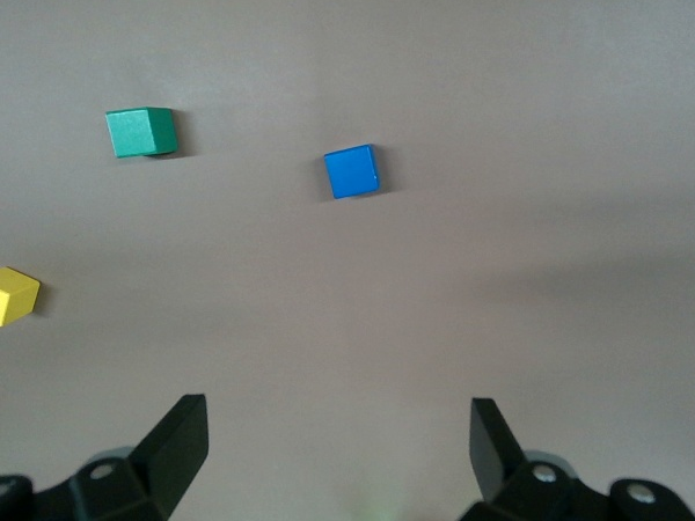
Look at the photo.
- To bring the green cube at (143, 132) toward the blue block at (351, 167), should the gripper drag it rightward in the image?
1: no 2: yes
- 2
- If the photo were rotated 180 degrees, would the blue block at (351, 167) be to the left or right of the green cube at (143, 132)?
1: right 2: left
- 2
